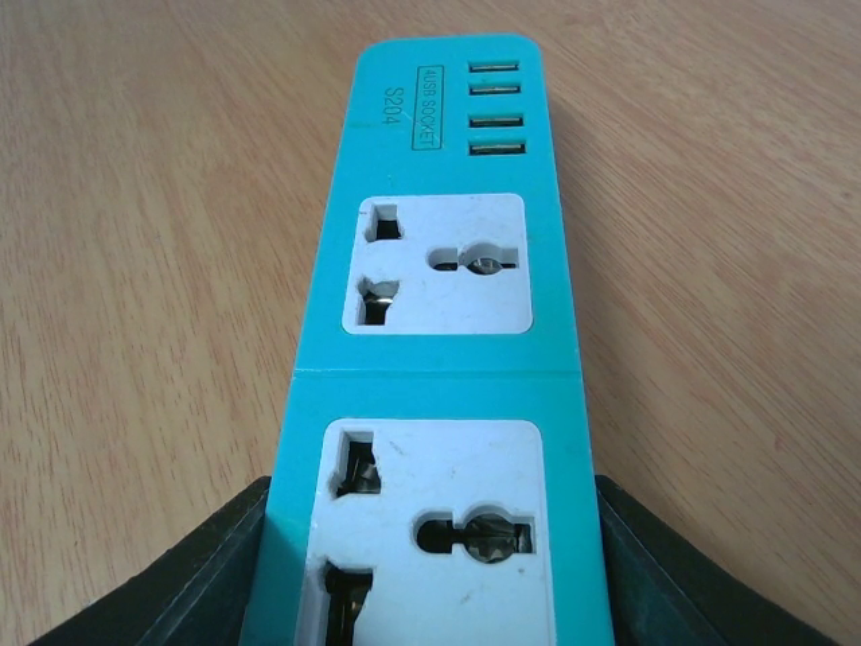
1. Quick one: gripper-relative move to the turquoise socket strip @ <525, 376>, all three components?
Right: 1.5 centimeters, up: 2.6 centimeters, forward: 0.3 centimeters
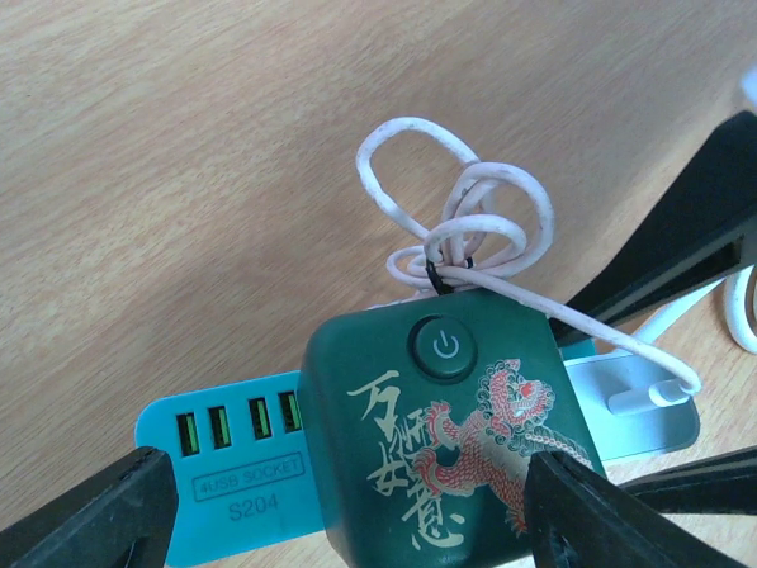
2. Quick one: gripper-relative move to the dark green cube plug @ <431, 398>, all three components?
Right: 1.7 centimeters, up: 0.9 centimeters, forward: 1.2 centimeters
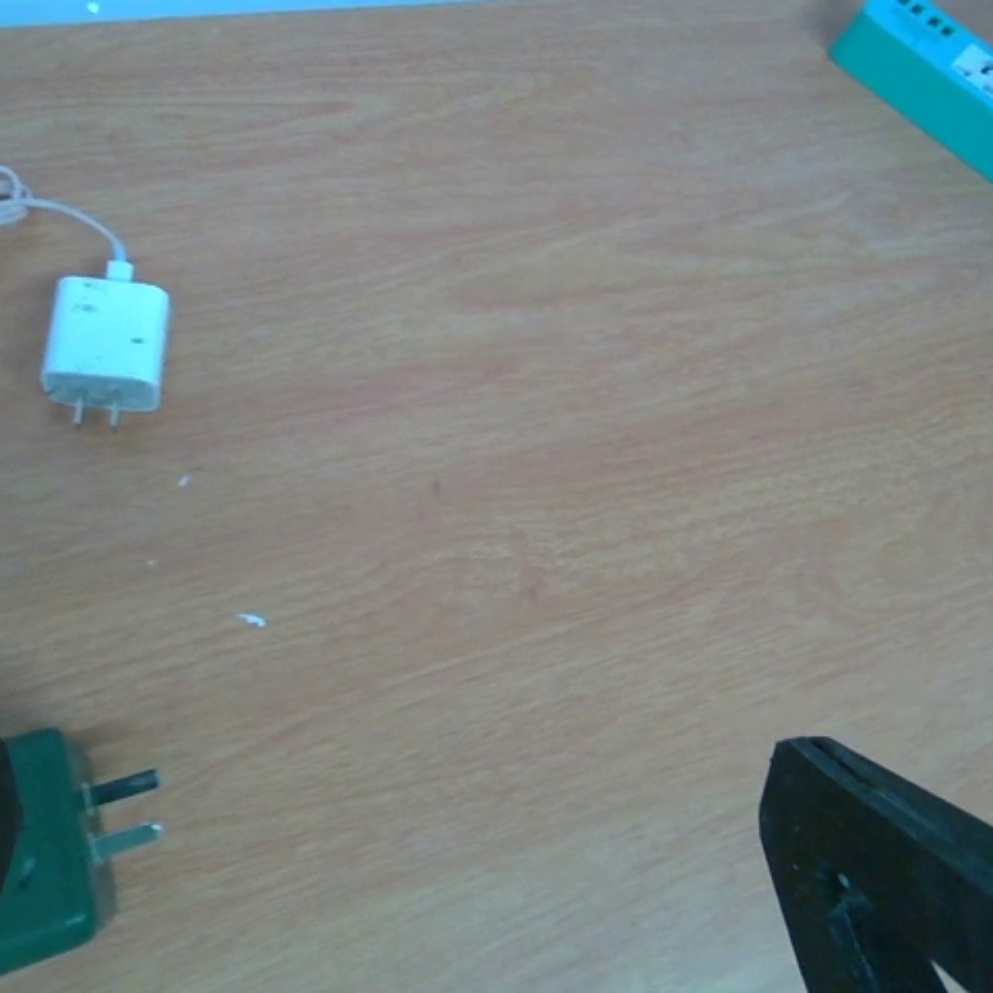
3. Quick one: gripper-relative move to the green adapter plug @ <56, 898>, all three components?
Left: 8.5 centimeters, down: 11.2 centimeters, forward: 6.7 centimeters
